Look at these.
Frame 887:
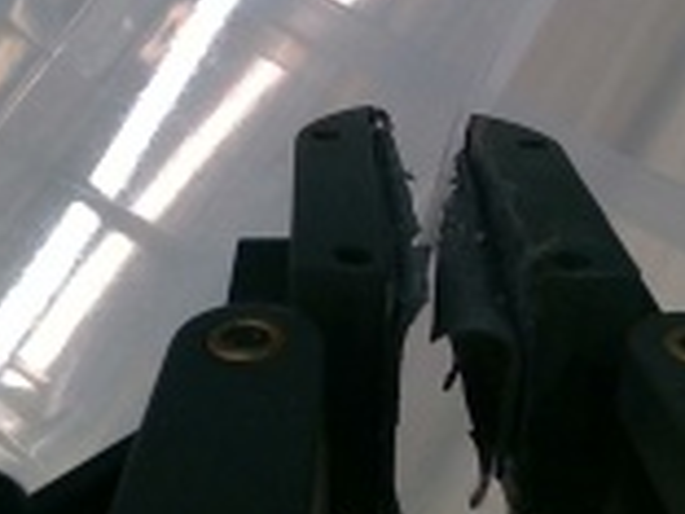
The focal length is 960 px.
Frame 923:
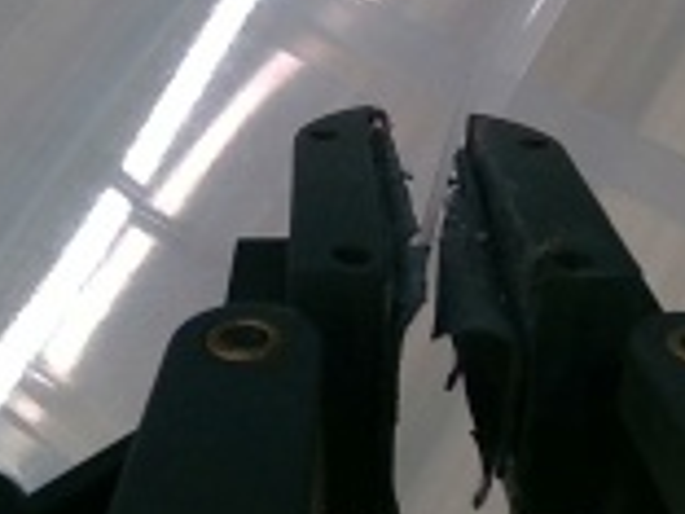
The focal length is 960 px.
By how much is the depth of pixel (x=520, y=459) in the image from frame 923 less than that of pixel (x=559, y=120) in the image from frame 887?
22.4 centimetres.
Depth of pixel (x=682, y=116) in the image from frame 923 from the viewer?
30.7 centimetres.
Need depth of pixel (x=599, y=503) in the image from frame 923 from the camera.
8.5 centimetres.
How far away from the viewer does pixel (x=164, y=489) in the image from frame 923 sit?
6.0 centimetres.
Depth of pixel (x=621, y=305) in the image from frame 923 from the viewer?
7.9 centimetres.
